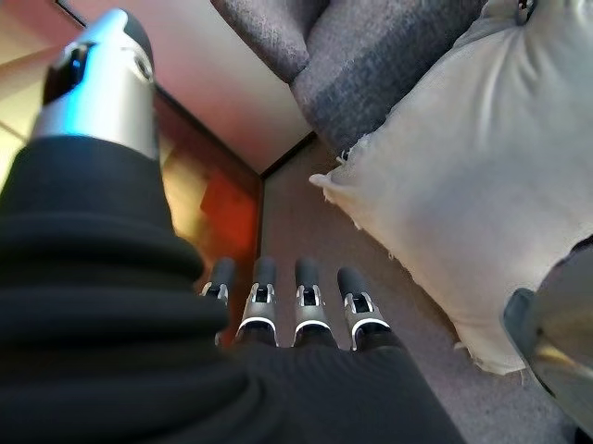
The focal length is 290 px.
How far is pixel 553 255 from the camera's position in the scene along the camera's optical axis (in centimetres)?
37.6

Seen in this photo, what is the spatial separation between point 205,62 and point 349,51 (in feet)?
2.854

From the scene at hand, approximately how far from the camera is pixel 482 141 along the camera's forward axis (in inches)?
13.48

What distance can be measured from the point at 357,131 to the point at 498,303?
1.117 feet

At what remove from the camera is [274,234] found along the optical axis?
1.018 m

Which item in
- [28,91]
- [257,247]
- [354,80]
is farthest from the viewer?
[257,247]

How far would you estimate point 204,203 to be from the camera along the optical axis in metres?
1.028

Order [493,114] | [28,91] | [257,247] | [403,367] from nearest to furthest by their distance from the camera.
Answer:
[403,367] → [493,114] → [28,91] → [257,247]

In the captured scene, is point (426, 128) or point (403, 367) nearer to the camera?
point (403, 367)

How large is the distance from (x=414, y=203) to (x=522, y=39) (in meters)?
0.215

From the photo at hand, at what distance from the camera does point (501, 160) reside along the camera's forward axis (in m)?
0.343

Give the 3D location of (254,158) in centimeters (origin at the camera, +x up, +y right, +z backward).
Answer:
(22.4, -10.4, -142.4)

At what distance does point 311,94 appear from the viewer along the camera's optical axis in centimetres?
47.8

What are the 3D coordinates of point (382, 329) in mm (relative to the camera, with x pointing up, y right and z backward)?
(-48, 41, -112)

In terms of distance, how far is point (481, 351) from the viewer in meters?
0.432

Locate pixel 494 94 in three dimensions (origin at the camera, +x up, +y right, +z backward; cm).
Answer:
(12.1, 24.3, -32.7)

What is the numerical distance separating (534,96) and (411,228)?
0.217 meters

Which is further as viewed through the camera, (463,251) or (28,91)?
(28,91)

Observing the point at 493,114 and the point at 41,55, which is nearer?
the point at 493,114

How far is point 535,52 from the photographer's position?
12.15 inches

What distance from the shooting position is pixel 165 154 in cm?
101.7

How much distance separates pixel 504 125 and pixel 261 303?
1.164 ft

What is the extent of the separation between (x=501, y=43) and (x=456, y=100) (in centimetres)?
7.0
